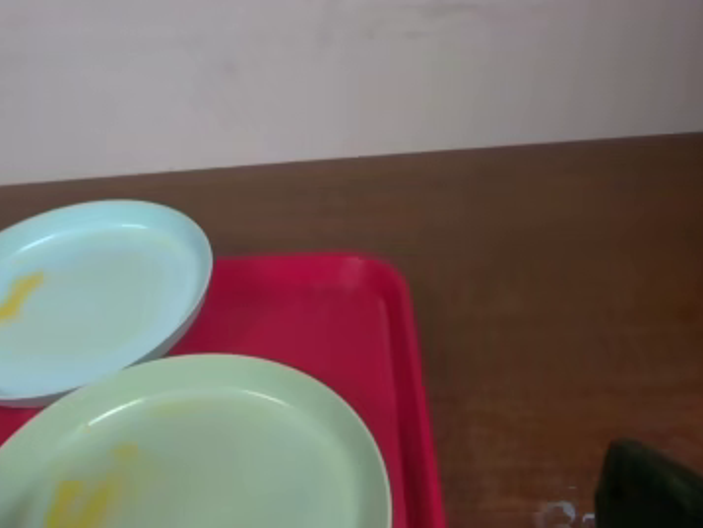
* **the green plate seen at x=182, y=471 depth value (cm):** 30.0
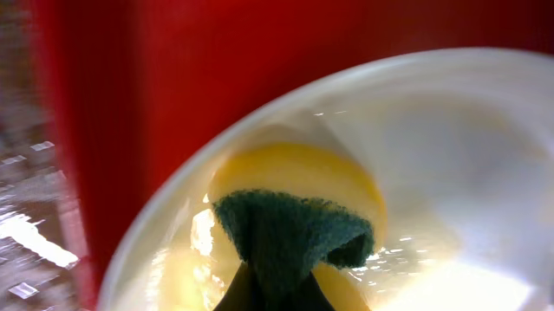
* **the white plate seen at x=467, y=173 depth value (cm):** 9.9
